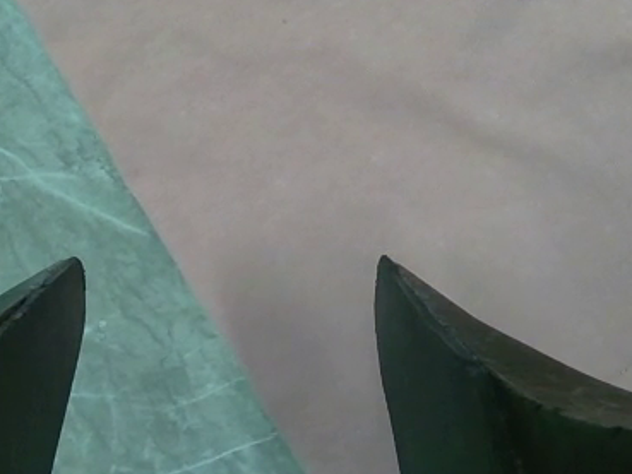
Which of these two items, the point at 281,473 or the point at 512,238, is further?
the point at 281,473

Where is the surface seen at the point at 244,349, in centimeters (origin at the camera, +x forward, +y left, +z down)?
(22.7, 2.4, 3.8)

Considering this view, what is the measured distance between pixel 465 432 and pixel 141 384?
16.6 centimetres

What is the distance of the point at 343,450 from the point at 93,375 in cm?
9.0

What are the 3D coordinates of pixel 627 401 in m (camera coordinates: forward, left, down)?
(0.079, -0.034, 0.018)

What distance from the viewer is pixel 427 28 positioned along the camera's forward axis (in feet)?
0.661

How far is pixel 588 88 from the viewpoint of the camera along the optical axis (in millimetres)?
205

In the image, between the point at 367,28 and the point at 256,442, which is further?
the point at 256,442

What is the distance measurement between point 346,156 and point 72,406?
0.426 ft

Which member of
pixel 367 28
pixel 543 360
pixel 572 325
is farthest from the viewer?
pixel 572 325

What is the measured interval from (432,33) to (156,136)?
0.297 feet

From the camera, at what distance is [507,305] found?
0.222 m

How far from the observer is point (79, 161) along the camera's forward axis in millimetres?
213

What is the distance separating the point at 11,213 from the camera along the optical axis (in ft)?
0.714

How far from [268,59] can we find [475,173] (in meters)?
0.073

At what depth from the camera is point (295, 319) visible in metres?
0.224

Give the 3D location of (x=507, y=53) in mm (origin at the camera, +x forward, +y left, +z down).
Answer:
(203, -57, -55)

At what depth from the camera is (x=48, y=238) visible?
0.721 feet

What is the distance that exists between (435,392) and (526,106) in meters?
0.130

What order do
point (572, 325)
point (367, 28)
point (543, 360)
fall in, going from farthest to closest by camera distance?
point (572, 325) → point (367, 28) → point (543, 360)

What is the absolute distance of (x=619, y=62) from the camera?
20.3 centimetres

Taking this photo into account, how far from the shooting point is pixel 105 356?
22.9 cm
